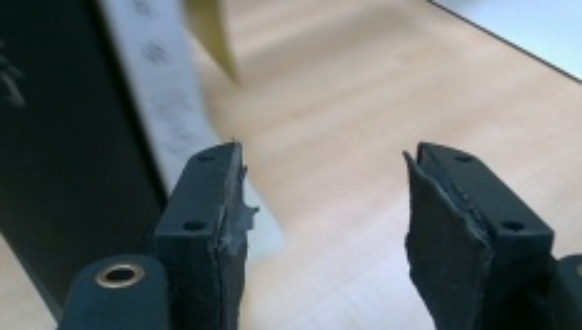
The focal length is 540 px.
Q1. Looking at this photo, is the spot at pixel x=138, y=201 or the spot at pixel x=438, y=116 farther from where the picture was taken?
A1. the spot at pixel x=438, y=116

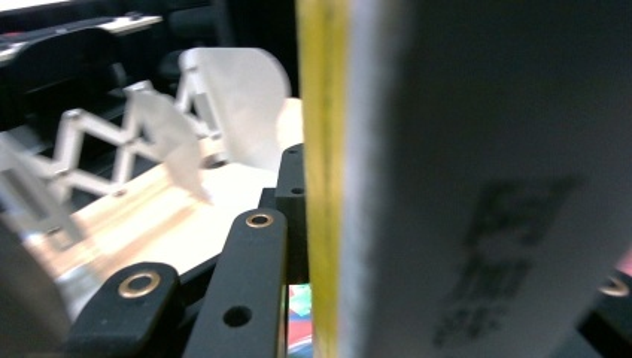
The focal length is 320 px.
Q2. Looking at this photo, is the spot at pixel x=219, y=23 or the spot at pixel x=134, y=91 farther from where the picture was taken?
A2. the spot at pixel x=219, y=23

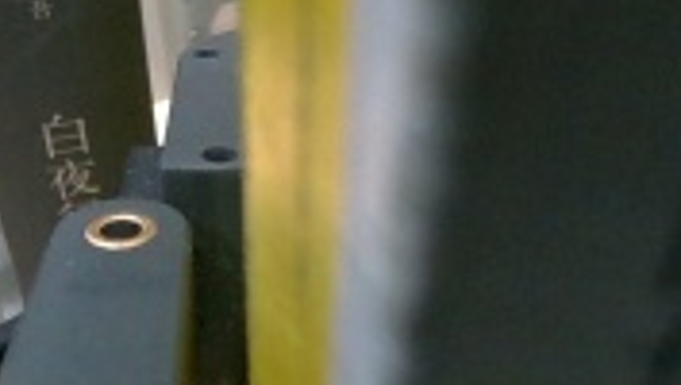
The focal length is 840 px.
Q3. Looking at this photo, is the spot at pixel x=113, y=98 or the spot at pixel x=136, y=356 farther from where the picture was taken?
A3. the spot at pixel x=113, y=98

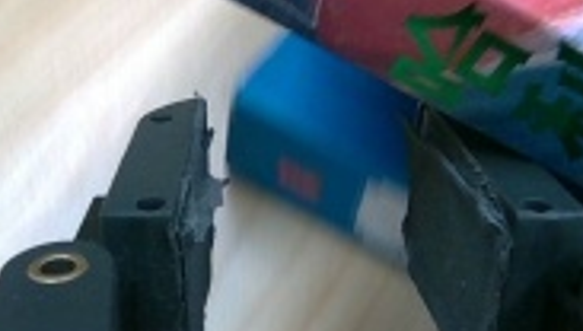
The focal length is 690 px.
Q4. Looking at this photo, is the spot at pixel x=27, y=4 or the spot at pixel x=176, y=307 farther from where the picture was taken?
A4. the spot at pixel x=27, y=4

